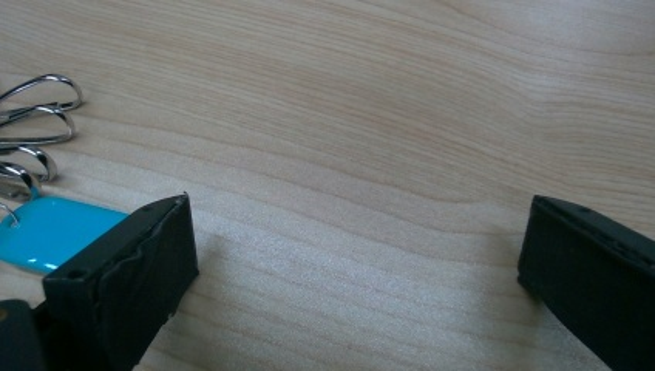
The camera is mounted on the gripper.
the point at (340, 88) observed depth: 5.1 inches.
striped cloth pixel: No striped cloth visible.
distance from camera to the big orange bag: Not visible.
farther of the point at (306, 313) and the point at (135, 152): The point at (135, 152).
pixel of the blue tag: (47, 231)
